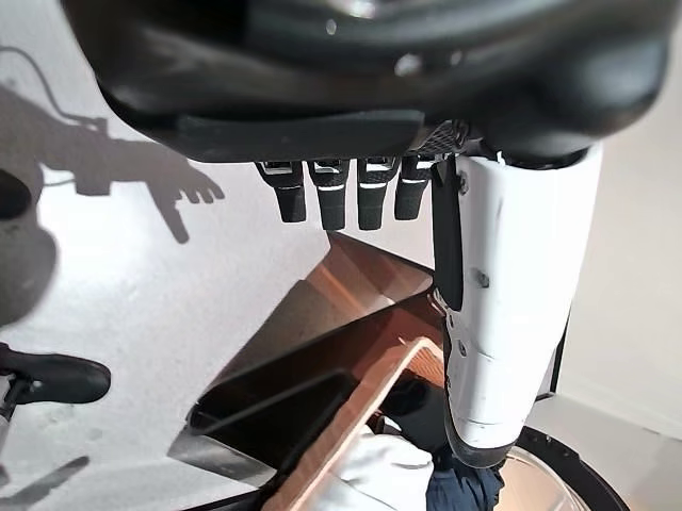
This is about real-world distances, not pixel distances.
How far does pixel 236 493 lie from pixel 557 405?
109.2 cm

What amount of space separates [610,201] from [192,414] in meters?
1.521

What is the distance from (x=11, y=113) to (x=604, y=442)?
1.359m

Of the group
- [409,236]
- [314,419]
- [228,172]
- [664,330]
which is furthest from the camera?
[664,330]

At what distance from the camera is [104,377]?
0.431m

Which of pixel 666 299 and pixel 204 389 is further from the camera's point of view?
pixel 666 299

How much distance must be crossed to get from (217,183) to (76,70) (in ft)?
0.648

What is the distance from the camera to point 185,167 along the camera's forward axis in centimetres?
47.0

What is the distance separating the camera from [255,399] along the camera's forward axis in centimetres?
45.2

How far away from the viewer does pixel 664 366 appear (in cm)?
109.8

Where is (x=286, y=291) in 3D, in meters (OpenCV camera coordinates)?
(-0.107, 0.065, 0.571)

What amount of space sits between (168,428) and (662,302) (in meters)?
1.443

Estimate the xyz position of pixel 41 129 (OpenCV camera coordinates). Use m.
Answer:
(-0.349, -0.139, 0.383)

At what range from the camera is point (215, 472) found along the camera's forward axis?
53.4 cm

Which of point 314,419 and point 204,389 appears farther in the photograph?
point 204,389

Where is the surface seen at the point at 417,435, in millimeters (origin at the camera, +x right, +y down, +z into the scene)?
(67, 183, 343)

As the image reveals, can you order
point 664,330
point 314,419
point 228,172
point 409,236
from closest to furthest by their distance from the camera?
point 314,419 → point 228,172 → point 409,236 → point 664,330

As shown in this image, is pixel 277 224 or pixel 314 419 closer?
pixel 314 419

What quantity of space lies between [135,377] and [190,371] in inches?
2.66

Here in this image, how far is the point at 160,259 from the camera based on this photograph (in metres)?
0.462

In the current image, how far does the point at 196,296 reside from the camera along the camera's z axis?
495 mm

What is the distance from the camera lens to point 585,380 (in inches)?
50.62

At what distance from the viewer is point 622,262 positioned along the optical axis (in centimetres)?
124.0
